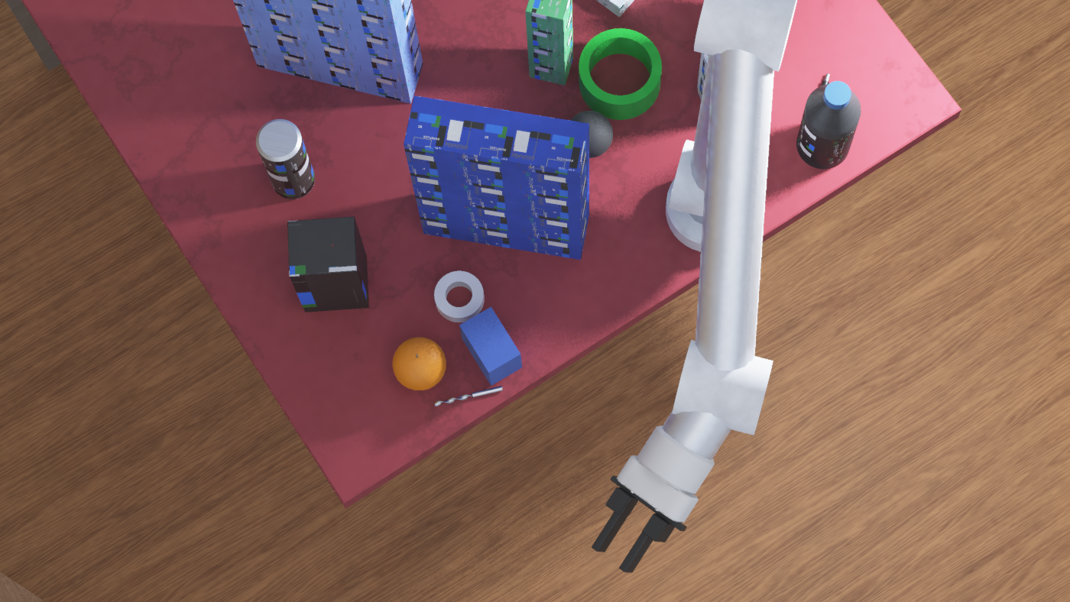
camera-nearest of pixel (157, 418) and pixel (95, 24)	pixel (95, 24)
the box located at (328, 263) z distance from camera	237 centimetres
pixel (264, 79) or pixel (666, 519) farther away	pixel (264, 79)
